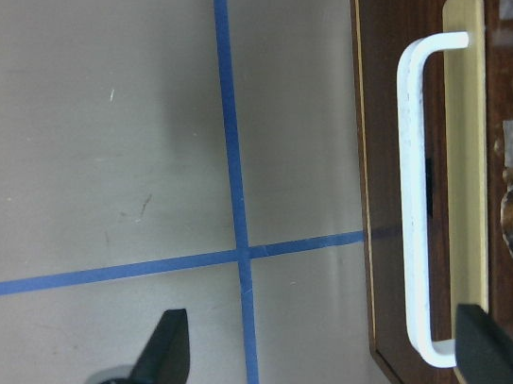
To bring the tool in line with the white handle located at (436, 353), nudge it right.
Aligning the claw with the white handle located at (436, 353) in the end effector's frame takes 6cm right and 5cm down.
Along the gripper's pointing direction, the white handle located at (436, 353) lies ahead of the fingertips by 6cm.
